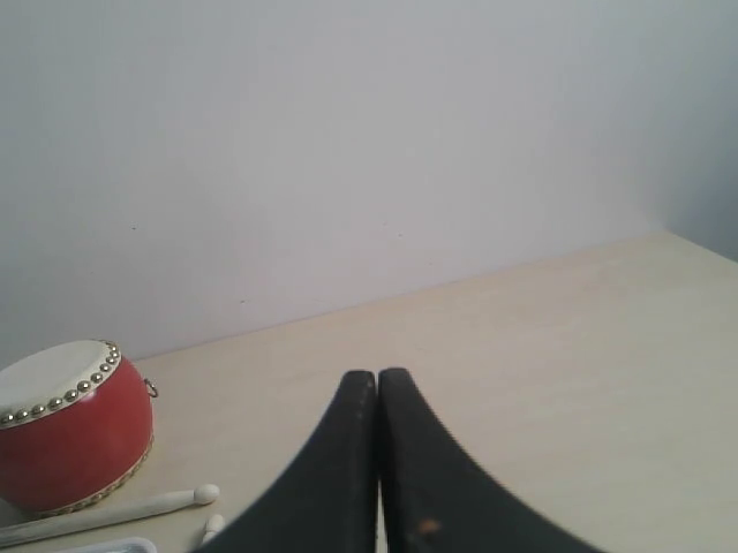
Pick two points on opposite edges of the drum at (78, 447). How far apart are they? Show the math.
Actual size ≈ 13.8 cm
Edge pixels: (78, 341), (78, 507)
Size in the image = 507 − 341 = 166 px
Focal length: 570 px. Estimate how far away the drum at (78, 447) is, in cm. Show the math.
Depth = focal length × actual size / size in the image = 570 × 13.8 / 166 = 47.4 cm
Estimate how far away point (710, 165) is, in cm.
68.8
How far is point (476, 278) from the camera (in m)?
0.713
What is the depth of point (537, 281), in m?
0.669
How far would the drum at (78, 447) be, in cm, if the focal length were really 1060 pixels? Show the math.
Depth = focal length × actual size / size in the image = 1060 × 13.8 / 166 = 88.1 cm
